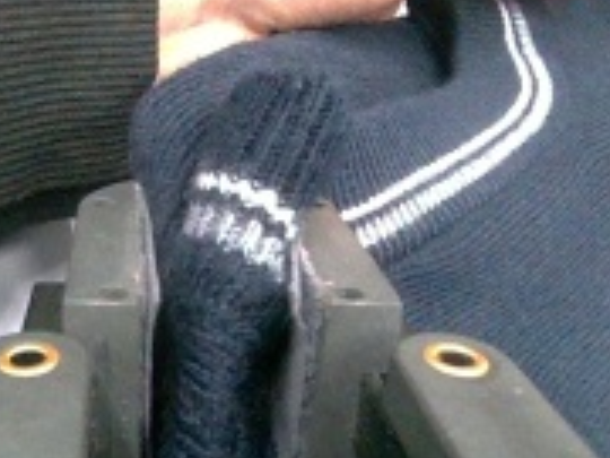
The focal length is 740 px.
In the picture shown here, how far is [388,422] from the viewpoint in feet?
0.25

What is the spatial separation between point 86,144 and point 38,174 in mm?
12

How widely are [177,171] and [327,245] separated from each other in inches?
1.07

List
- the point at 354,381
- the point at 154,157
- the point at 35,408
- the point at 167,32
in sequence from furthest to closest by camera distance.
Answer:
the point at 167,32 → the point at 154,157 → the point at 354,381 → the point at 35,408

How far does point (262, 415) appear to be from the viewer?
3.59 inches

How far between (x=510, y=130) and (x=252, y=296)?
0.11 metres

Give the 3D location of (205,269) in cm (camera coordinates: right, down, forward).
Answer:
(-1.2, 0.5, 9.0)

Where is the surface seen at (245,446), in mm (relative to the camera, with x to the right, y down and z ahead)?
(-7, 26, 88)

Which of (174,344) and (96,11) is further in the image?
(96,11)

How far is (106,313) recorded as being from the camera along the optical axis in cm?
7.5

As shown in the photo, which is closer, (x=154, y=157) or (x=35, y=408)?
(x=35, y=408)

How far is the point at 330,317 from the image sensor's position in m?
0.08

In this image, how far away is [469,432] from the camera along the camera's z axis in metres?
0.07

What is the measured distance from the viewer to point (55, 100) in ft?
0.44

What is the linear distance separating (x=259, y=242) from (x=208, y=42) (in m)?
0.08

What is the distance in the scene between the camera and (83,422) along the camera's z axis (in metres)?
0.06

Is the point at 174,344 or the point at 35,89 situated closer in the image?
the point at 174,344

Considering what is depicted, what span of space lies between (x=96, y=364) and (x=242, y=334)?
0.74 inches

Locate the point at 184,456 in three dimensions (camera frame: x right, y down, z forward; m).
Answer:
(-0.014, 0.026, 0.084)

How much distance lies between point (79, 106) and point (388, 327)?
85mm

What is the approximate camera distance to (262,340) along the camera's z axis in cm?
9.0

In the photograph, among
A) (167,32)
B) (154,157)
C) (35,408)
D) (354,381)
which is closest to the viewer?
(35,408)

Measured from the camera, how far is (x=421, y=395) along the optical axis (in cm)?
7.1
